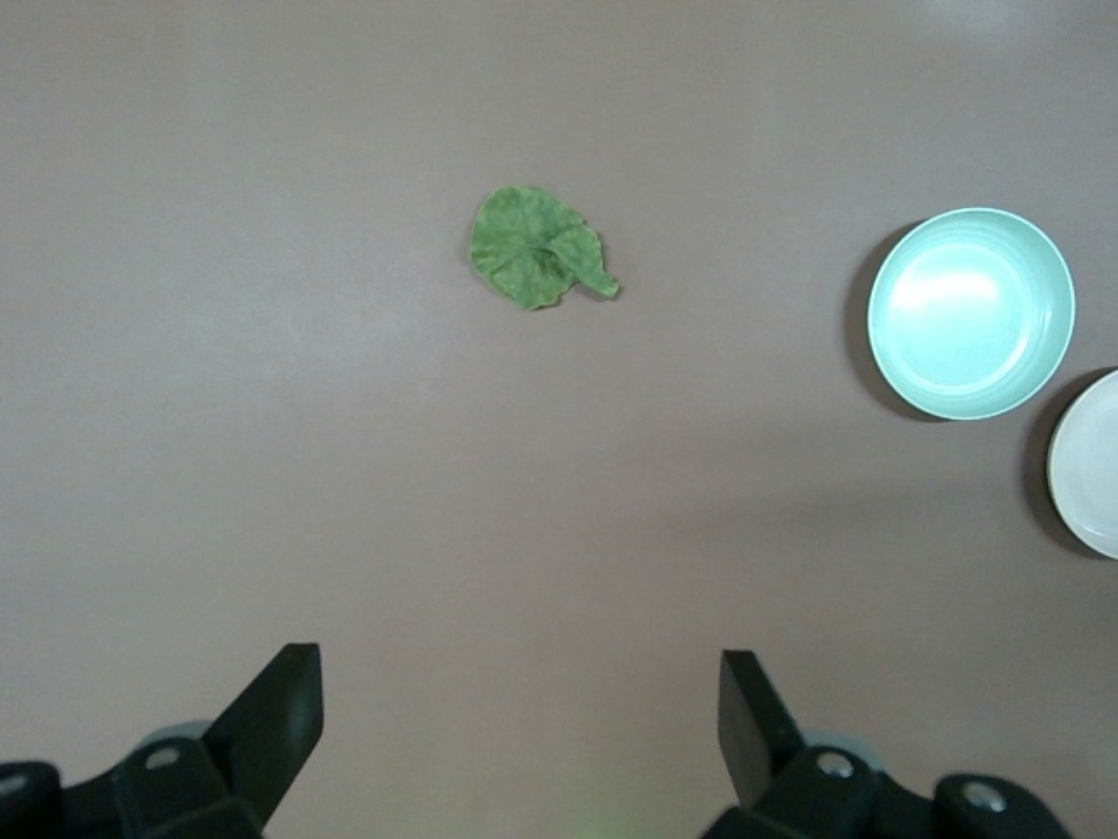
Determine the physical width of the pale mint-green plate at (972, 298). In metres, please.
Probably around 0.194 m.
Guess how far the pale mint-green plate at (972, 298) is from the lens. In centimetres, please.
It's 65.3 cm away.
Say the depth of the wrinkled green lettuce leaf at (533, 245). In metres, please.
Around 0.638 m.
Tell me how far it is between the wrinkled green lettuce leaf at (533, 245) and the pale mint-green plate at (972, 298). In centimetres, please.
It comes to 42.8 cm.
